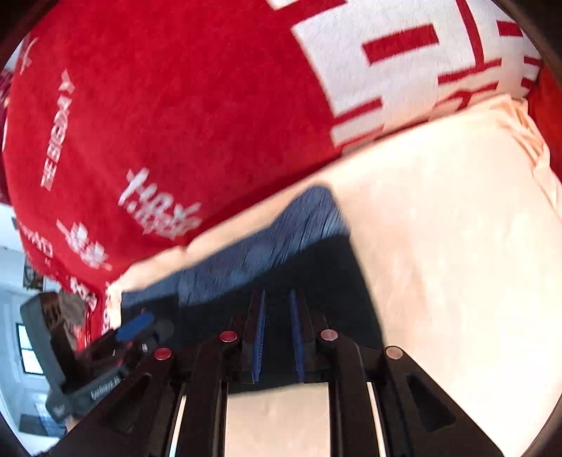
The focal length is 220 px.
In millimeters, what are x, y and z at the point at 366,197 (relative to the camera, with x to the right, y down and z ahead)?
(86, -41, 195)

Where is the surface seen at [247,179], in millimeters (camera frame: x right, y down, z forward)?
(-35, -69, 241)

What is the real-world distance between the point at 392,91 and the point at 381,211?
115 mm

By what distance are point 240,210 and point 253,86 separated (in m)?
0.171

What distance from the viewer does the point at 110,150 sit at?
0.200 metres

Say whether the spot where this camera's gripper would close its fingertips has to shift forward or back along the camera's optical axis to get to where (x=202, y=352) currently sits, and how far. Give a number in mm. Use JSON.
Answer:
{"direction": "back", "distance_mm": 62}

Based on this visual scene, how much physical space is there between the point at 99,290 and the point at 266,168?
103.8cm

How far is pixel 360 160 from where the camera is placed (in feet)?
0.666

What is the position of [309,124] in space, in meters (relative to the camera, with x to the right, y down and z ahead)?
(0.030, -0.107, 0.180)

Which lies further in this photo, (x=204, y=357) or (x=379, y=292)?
(x=379, y=292)

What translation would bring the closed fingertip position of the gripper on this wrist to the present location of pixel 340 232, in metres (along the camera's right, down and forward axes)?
(0.057, -0.043, 0.064)

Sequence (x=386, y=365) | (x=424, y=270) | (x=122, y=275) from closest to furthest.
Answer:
1. (x=386, y=365)
2. (x=424, y=270)
3. (x=122, y=275)

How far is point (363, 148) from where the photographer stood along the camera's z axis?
0.673 feet

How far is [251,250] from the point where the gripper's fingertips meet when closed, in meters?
0.122

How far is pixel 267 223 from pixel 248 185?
0.051 meters

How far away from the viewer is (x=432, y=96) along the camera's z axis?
5.42 inches

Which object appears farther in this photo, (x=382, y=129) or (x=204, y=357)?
(x=382, y=129)

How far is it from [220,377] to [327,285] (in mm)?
144

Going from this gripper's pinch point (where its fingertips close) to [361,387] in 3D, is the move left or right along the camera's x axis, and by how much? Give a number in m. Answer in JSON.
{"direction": "right", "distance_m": 0.024}

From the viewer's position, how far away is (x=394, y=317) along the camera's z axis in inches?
5.95

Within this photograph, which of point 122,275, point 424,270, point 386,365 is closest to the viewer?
point 386,365

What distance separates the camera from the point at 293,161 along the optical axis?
0.728ft

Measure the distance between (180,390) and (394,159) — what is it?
0.784 ft

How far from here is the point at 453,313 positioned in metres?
0.122

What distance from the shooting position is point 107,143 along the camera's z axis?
191 millimetres

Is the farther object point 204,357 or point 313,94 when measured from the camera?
point 313,94

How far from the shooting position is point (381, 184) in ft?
0.617
